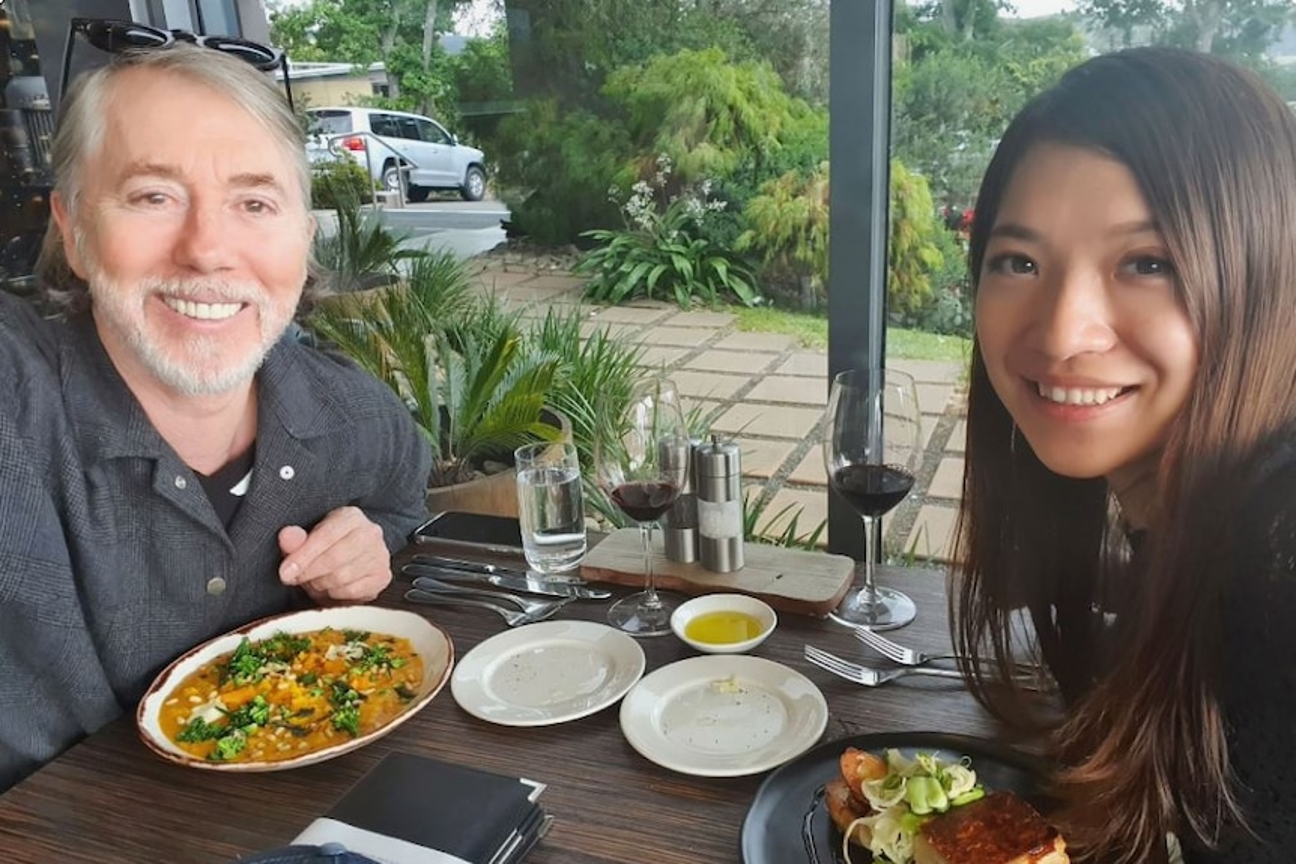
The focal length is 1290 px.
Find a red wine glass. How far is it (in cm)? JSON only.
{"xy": [872, 474], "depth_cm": 105.2}
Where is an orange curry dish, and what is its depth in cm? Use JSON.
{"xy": [292, 694], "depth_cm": 95.1}
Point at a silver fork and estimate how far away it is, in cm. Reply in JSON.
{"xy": [919, 655], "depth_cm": 96.1}
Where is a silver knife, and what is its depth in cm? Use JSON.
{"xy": [507, 582], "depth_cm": 111.2}
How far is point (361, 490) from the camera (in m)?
1.192
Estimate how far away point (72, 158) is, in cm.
110.8
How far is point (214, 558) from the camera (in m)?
1.084
